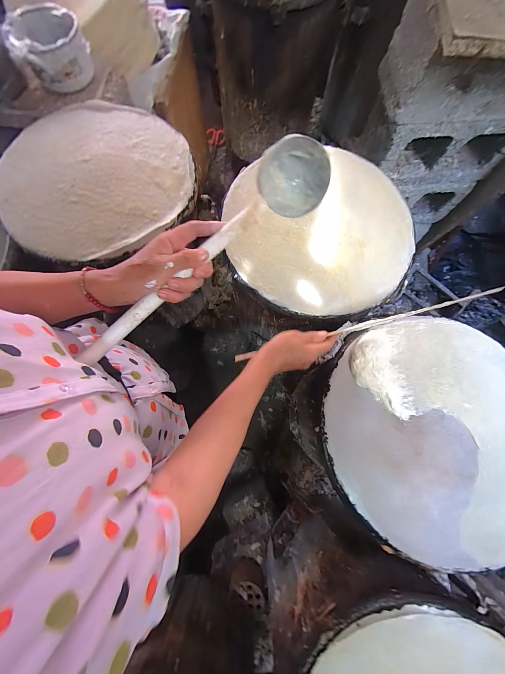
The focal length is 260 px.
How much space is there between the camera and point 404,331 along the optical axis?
1.523 ft

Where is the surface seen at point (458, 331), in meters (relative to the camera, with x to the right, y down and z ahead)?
(0.370, -0.010, 0.465)

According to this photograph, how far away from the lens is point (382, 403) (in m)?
0.421

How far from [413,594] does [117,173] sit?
865 millimetres

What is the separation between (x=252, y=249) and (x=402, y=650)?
642mm

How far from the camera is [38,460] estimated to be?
170 millimetres

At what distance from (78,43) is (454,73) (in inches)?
32.68

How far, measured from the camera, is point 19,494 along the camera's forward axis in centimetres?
15.3

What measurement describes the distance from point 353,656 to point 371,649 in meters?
0.026

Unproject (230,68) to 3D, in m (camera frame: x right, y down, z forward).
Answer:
(-0.071, -0.856, 0.824)

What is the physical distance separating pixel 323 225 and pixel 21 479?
1.749 ft

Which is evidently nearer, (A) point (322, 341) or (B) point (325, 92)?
(A) point (322, 341)

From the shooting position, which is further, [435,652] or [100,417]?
[435,652]

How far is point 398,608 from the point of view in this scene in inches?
14.23

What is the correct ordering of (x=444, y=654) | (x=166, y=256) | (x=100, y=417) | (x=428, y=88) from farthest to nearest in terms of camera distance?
(x=428, y=88)
(x=444, y=654)
(x=166, y=256)
(x=100, y=417)

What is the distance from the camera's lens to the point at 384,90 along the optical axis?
2.206 ft

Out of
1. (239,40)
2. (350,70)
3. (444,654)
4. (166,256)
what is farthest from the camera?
(350,70)

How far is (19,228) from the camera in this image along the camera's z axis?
473mm

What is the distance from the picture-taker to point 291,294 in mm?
483

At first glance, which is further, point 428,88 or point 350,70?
point 350,70

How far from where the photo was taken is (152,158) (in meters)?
0.534

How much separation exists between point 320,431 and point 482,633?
331 mm

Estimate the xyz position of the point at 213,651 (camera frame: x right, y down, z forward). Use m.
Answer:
(-0.084, 0.681, 0.559)
